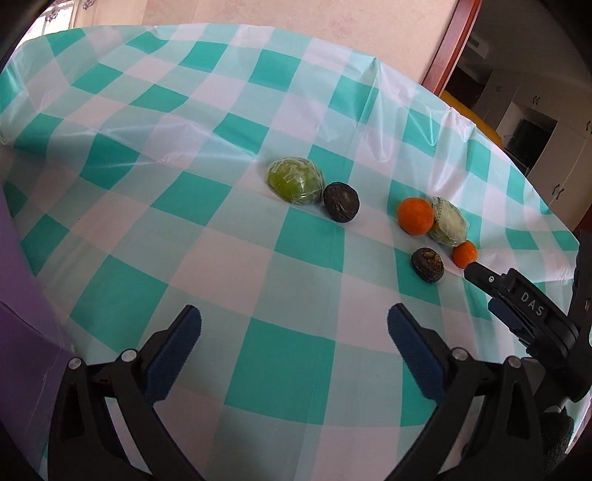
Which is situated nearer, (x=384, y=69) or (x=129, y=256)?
(x=129, y=256)

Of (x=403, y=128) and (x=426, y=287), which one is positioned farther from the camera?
(x=403, y=128)

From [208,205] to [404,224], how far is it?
20.7 centimetres

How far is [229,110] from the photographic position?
0.241m

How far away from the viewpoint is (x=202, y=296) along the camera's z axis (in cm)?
13.3

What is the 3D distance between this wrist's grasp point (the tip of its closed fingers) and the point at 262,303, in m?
0.025

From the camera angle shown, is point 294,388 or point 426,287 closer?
point 294,388

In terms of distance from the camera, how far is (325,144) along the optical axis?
10.54 inches

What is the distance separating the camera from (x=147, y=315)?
0.112 metres

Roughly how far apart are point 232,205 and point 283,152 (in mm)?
106

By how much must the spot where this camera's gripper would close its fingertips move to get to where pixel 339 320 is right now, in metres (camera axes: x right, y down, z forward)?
(0.031, 0.018, 0.020)

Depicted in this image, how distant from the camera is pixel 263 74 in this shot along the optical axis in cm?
24.1

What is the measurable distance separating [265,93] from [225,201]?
6.64 inches

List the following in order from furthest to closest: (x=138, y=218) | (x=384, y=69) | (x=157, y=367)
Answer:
(x=384, y=69), (x=138, y=218), (x=157, y=367)

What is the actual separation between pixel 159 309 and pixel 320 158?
23.6cm

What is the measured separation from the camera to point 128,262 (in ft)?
0.419

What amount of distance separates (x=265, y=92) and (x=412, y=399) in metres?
0.356

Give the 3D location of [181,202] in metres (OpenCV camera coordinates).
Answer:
(-0.098, -0.035, 0.178)

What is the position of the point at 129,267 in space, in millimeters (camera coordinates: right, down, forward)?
(-114, 16, 126)

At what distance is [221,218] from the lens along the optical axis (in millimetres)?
179

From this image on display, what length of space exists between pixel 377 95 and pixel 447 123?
116 mm

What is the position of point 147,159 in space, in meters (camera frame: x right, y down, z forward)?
(-0.154, -0.087, 0.189)

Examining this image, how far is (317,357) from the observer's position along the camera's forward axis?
128 millimetres

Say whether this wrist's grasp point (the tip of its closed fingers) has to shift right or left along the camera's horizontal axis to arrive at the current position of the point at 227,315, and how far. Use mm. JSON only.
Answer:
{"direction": "left", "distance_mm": 41}

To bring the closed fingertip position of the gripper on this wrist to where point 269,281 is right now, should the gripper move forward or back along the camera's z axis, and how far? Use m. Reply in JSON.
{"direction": "forward", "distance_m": 0.025}

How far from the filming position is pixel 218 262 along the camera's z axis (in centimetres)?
15.2

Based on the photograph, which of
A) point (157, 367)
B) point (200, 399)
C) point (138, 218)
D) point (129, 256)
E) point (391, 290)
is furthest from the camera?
point (391, 290)
